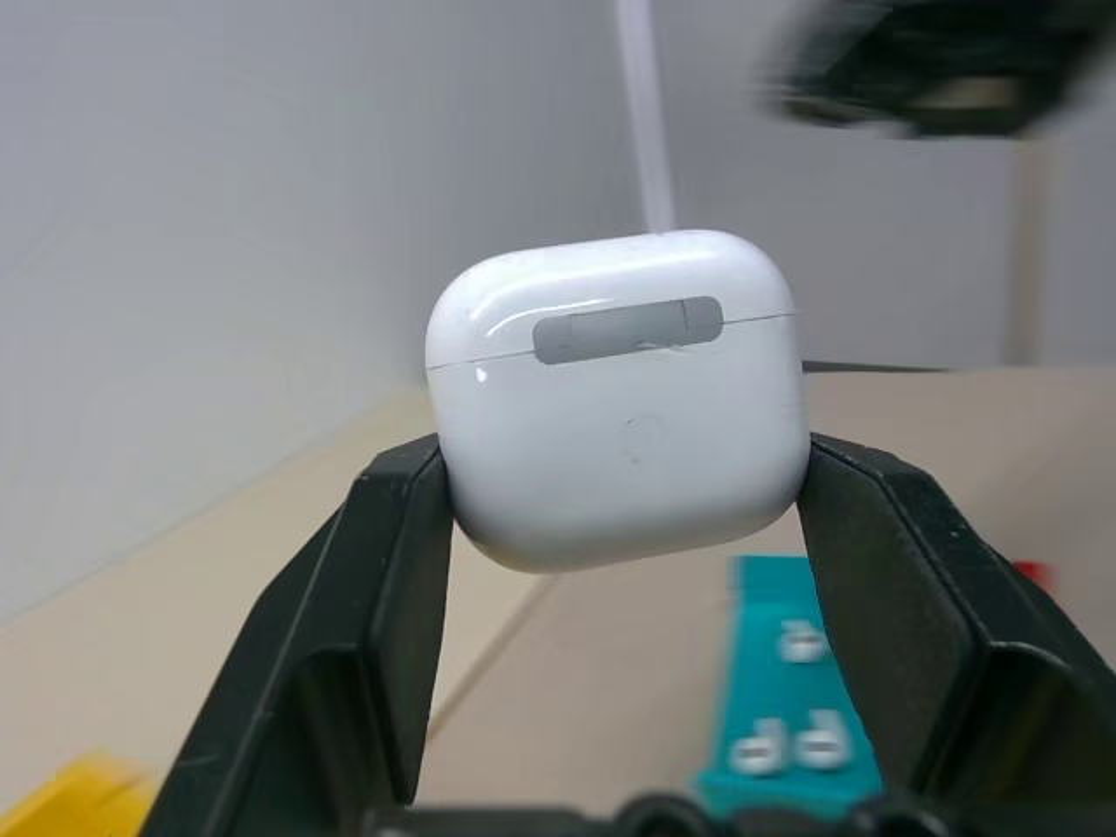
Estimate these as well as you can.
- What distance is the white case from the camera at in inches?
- Approximately 3.4 inches.
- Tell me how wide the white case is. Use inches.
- Approximately 1.9 inches.
